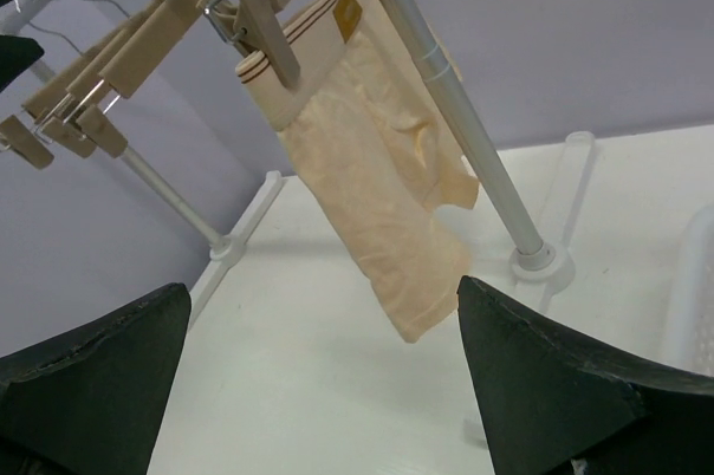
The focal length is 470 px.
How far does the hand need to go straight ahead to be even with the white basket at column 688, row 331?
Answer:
5 centimetres.
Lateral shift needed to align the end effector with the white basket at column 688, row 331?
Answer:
21 centimetres to the right.
